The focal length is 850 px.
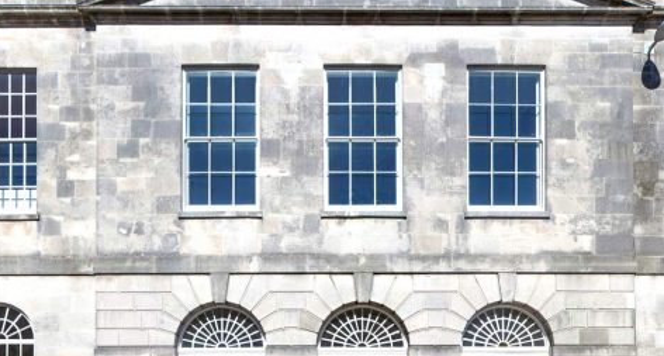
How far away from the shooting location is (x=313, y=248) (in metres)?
15.6

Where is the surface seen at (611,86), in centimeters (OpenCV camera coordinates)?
(519, -170, 1557)

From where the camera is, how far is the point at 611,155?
15484 mm

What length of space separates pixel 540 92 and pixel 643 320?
4601mm

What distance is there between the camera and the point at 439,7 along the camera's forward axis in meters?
15.5

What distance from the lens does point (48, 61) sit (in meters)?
16.2

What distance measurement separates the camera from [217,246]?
51.4ft

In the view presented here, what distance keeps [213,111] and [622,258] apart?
26.2ft

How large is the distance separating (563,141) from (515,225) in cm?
179

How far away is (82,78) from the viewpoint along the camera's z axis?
16.2 m

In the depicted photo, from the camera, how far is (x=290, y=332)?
51.2 feet

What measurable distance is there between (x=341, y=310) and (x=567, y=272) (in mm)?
4182

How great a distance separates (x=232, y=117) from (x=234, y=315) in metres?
3.64

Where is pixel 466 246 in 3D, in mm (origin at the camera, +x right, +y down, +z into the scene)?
(2454, 1247, 15492)

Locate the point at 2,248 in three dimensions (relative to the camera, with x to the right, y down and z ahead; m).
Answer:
(-6.05, 1.28, 16.08)

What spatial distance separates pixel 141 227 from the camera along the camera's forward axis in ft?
51.5

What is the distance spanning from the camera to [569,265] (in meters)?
15.4

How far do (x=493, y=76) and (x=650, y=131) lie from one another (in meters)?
3.12
